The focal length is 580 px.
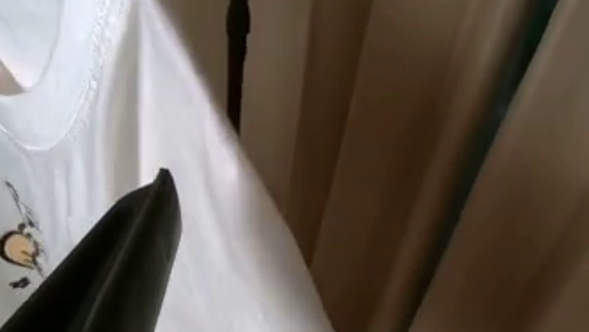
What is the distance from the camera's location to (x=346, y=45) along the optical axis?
0.975m

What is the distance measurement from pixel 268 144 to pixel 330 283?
361 mm

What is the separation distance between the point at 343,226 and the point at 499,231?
43.1 centimetres

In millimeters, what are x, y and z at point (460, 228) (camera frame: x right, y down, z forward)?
(260, 97, 868)

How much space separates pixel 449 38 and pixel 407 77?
10.2 centimetres

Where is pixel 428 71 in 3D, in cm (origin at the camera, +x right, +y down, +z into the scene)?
(21.2, -14.7, 90.2)

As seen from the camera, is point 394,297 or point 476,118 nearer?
point 476,118

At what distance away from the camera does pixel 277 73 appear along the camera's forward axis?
1.120m

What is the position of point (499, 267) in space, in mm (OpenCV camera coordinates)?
(333, 163, 890)

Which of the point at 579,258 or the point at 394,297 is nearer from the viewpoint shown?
the point at 579,258

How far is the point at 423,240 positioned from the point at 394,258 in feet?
0.388

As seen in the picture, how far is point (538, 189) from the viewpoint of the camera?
0.765m

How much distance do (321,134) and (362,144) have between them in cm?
9.8

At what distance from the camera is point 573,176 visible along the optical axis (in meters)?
0.736

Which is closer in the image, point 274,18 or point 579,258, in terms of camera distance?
point 579,258

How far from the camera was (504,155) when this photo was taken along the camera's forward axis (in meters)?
0.744

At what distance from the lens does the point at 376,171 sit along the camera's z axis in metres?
1.066

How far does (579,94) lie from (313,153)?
59.0 cm

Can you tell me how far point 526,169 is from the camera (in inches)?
29.39

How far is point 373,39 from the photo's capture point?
0.926 m

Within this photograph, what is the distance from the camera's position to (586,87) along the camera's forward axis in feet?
2.119
